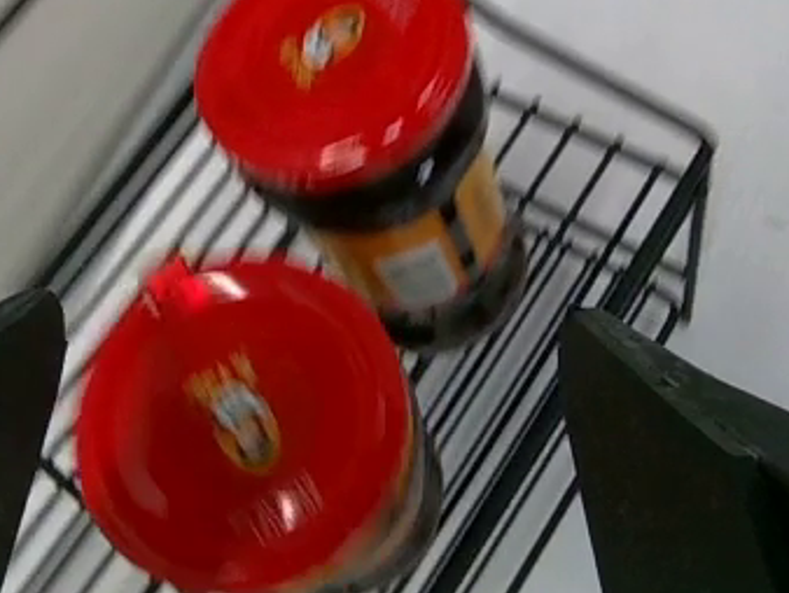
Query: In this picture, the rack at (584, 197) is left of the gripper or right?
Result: right
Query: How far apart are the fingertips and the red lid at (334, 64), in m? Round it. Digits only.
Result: 0.08
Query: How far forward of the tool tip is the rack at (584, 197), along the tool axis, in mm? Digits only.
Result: 223
